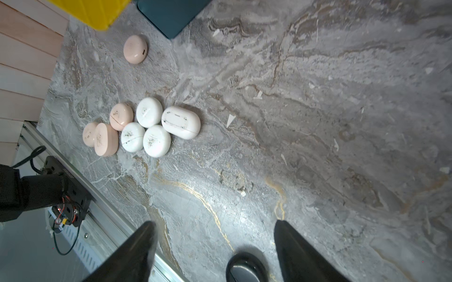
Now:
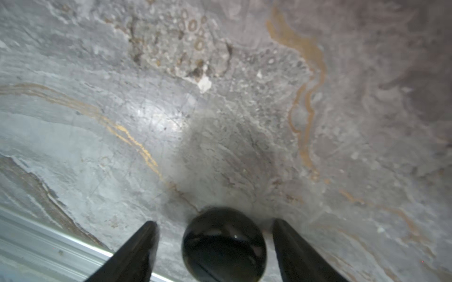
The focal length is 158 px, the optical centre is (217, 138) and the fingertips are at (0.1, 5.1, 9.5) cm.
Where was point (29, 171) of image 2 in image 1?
[162, 217]
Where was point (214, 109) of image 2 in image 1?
[246, 203]
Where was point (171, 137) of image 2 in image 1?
[228, 212]
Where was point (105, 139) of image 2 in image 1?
[200, 208]
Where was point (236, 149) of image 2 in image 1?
[254, 222]
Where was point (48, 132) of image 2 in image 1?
[178, 201]
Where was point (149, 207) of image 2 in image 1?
[211, 247]
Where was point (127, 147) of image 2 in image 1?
[209, 213]
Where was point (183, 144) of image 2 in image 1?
[232, 216]
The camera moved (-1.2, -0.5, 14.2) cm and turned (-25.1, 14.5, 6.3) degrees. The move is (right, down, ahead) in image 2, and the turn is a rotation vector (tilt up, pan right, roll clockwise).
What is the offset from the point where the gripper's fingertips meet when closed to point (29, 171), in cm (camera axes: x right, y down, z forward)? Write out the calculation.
Match in image 1: (162, 217)
Lens distortion: small
Without the rotation = (162, 217) rotated by (25.1, -14.5, -6.3) degrees = (127, 154)
Shift in x = 127 - 29 = 98 px
Pixels from centre = 127 - 217 = -90 px
Depth = (focal length × move right - pixels from centre × move ahead) / shift = (158 × (-1.2) - (-90) × 14.2) / 98 = (-189.6 - (-1278)) / 98 = 1088.4 / 98 = 11.1 cm
Right of the camera = (x - centre x) × depth / focal length = (29 - 217) × 11.1 / 158 = -13.2 cm
Down from the camera = (y - centre y) × depth / focal length = (171 - 138) × 11.1 / 158 = 2.3 cm
From the fingertips = (right, down, depth) - fingertips = (-13.2, 2.3, 11.1) - (0.1, 5.1, 9.5) = (-13.3, -2.8, 1.6) cm
Would the fingertips close on that exact spot? no
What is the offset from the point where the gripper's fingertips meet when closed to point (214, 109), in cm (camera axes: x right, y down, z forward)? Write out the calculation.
Match in image 1: (246, 203)
Lens distortion: small, but non-square pixels can throw off triangulation
Depth ≈ 7.7 cm
Right of the camera = (x - centre x) × depth / focal length = (214 - 217) × 7.7 / 158 = -0.1 cm
Down from the camera = (y - centre y) × depth / focal length = (109 - 138) × 7.7 / 158 = -1.4 cm
From the fingertips = (right, down, depth) - fingertips = (-0.1, -1.4, 7.7) - (0.1, 5.1, 9.5) = (-0.2, -6.5, -1.8) cm
Would the fingertips close on that exact spot? no
